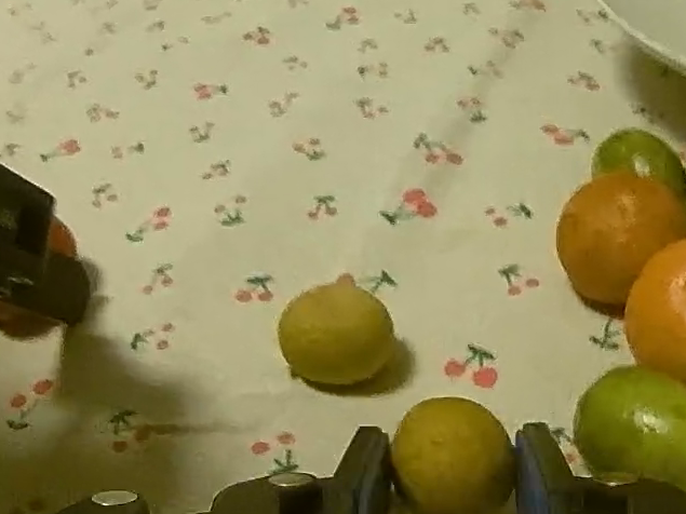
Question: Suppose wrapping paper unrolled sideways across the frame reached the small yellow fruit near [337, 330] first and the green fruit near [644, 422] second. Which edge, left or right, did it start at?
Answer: Left.

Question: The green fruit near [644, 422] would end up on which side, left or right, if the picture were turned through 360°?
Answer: Right.

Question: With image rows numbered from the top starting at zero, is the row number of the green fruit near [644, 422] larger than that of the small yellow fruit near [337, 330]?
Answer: Yes.

